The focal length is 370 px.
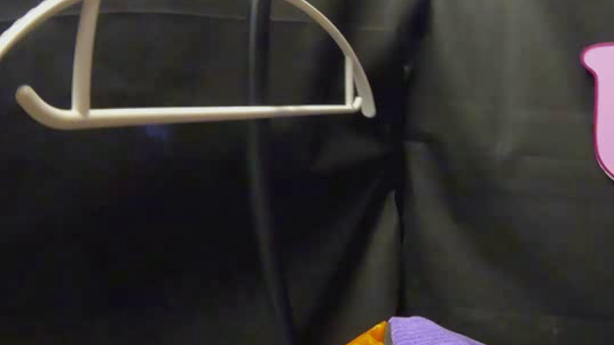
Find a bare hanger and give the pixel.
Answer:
(150,48)

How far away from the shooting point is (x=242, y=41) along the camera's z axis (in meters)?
0.397

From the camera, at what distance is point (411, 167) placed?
717mm

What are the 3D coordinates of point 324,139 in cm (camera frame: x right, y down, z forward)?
(2.7, -5.9, 57.2)

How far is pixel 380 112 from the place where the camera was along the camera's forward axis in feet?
2.145

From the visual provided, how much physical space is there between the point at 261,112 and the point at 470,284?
61.1 cm

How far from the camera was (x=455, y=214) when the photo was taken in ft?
2.153

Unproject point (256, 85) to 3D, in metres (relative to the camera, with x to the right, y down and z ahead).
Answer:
(-0.040, -0.073, 0.267)

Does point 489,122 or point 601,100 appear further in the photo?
point 489,122

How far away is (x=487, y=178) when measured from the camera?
0.597 m

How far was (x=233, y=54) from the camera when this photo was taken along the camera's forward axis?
0.393 meters

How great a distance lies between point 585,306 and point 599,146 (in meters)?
0.331

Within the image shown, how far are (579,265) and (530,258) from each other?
9.1 cm

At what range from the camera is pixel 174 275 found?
42.7 cm

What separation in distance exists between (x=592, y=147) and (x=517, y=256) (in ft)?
0.856

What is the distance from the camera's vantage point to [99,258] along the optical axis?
35.8 centimetres

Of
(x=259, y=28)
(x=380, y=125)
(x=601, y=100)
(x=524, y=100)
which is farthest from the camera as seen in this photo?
(x=380, y=125)
